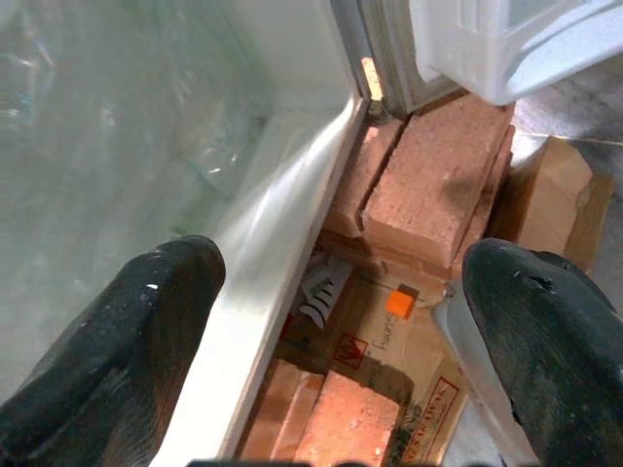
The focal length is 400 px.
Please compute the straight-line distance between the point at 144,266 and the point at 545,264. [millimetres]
around 77 millimetres
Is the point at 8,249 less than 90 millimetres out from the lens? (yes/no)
no
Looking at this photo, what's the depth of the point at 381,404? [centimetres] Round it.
around 45 centimetres
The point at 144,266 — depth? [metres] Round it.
around 0.07 metres
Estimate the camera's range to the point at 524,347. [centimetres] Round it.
around 7 centimetres
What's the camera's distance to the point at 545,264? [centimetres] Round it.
around 8 centimetres
